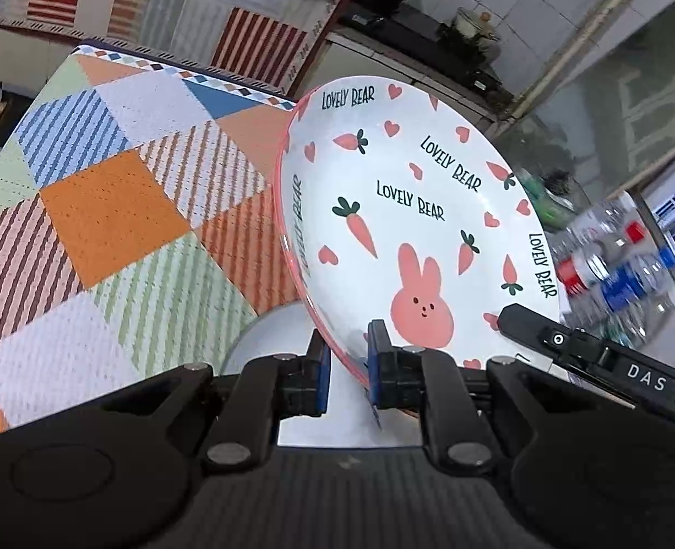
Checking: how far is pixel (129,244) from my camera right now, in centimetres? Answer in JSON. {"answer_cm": 34.8}
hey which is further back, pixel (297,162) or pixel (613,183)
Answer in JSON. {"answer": "pixel (613,183)"}
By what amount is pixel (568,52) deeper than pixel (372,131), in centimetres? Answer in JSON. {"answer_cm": 77.2}
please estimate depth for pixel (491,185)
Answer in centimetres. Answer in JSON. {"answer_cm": 25.8}
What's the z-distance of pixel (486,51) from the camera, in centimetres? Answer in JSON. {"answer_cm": 142.6}
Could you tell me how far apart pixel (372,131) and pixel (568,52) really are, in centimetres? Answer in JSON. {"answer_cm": 120.4}
